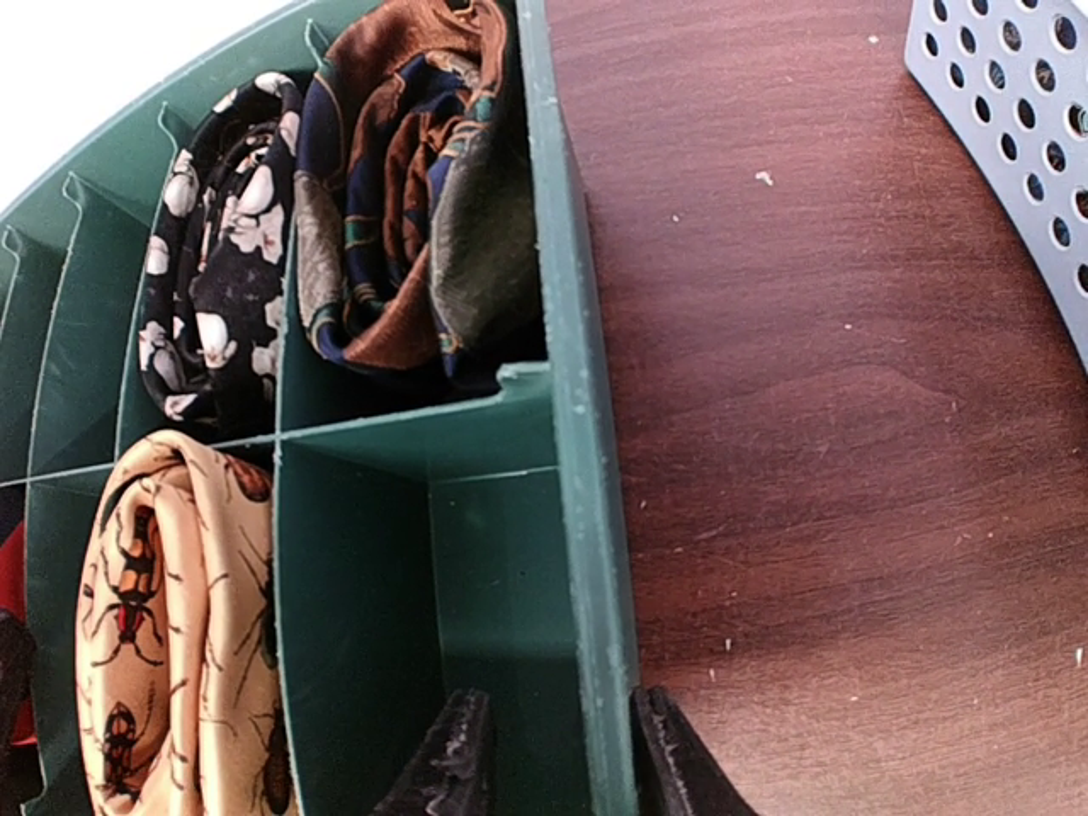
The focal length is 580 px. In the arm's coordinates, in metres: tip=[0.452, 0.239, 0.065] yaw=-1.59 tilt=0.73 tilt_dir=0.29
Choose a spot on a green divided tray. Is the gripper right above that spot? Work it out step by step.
Green divided tray: at (451, 543)
Spot straight below the gripper: (613, 665)
Error right in the picture ≈ -0.045 m
Error up in the picture ≈ 0.033 m
Picture right, in the arm's axes = (cos(yaw), sin(yaw)) = (cos(-1.59), sin(-1.59)) = (-0.019, -1.000)
Picture up, in the arm's axes = (-sin(yaw), cos(yaw)) = (1.000, -0.019)
Move = error right * picture right + error up * picture up = -0.045 * (-0.019, -1.000) + 0.033 * (1.000, -0.019) = (0.034, 0.044) m
New position = tip + move = (0.452, 0.239) + (0.034, 0.044) = (0.486, 0.283) m
Distance to move = sqrt(0.034^2 + 0.044^2) = 0.056 m
Lined up (within 0.02 m)? 0.056 >= 0.02, so no
